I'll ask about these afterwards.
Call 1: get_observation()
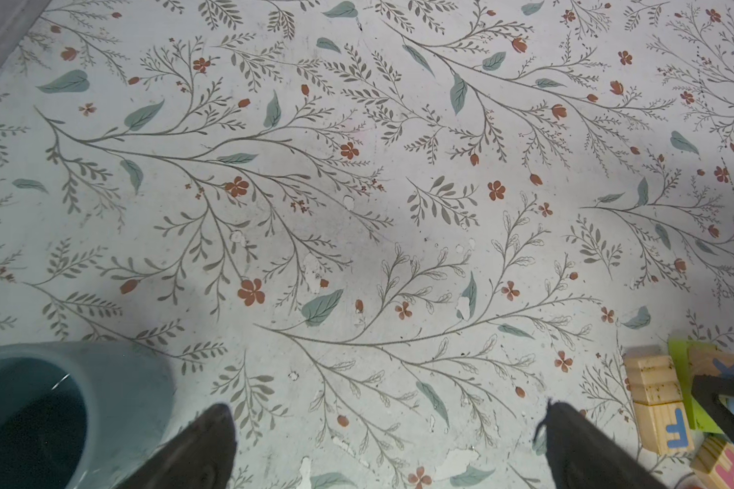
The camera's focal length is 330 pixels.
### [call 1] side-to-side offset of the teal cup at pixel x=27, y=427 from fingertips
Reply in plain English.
About 20.2cm to the left.

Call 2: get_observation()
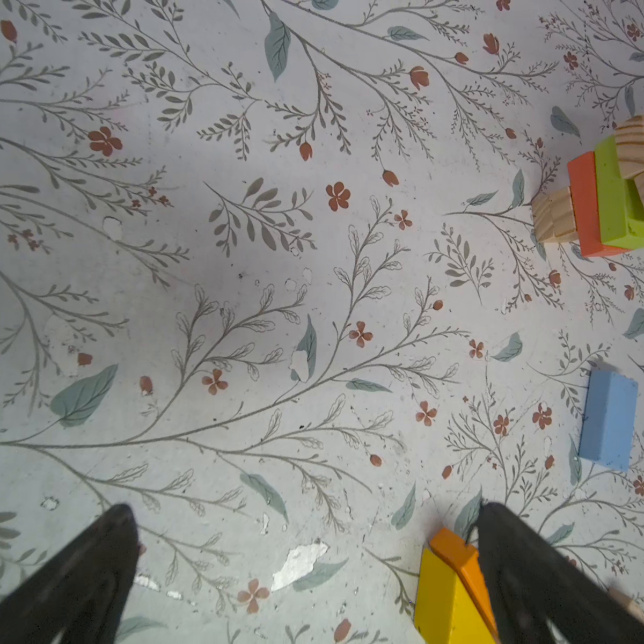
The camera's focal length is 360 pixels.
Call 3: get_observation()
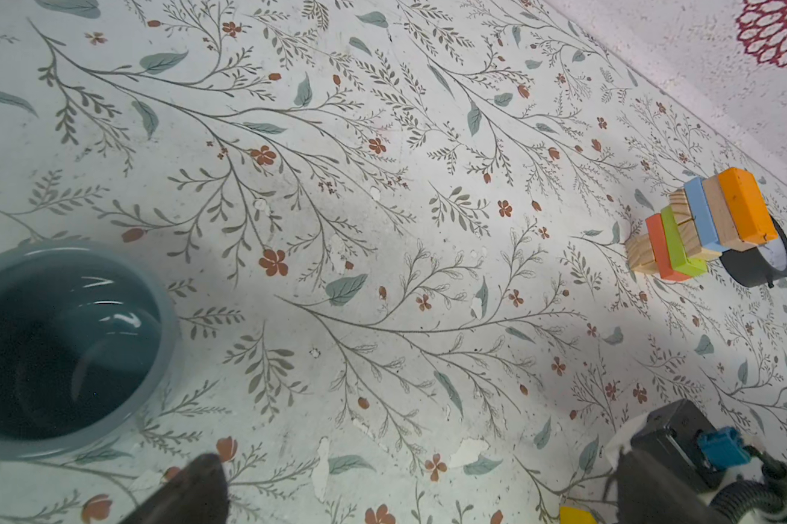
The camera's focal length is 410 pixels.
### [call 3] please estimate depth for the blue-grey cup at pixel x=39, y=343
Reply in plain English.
Somewhere near 19.6cm.

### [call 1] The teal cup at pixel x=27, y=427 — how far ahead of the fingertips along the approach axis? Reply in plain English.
6.0cm from the fingertips.

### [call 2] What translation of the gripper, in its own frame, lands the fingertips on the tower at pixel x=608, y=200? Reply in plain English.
Move 18.0cm to the right, 5.0cm up and 16.0cm forward.

